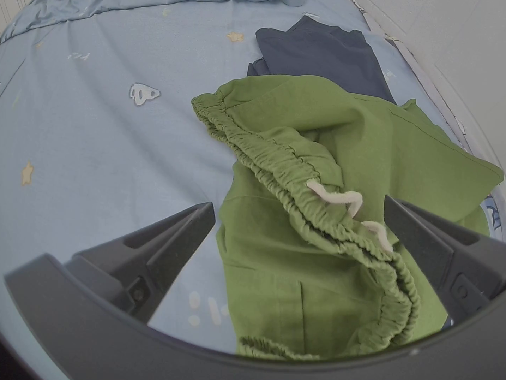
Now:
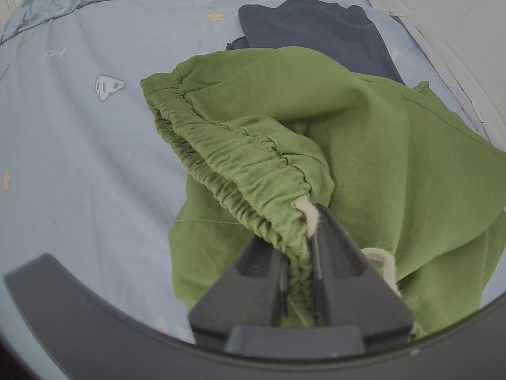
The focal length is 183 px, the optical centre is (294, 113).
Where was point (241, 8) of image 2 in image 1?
[258, 31]
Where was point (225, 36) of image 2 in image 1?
[246, 56]
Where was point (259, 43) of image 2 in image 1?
[278, 68]
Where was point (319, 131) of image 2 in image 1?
[326, 138]
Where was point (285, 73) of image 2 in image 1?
[304, 94]
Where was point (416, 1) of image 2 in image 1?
[410, 26]
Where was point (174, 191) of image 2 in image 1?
[212, 181]
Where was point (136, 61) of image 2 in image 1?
[167, 73]
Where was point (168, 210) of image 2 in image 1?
[206, 197]
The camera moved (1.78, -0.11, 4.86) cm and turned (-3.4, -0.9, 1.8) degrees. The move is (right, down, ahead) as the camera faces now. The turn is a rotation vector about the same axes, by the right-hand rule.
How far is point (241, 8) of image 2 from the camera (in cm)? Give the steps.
In image 1: (258, 31)
Lens distortion: too large to triangulate
Depth by eye ≈ 26.2 cm
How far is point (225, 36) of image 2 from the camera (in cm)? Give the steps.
In image 1: (246, 56)
Lens distortion: too large to triangulate
Depth by eye ≈ 23.5 cm
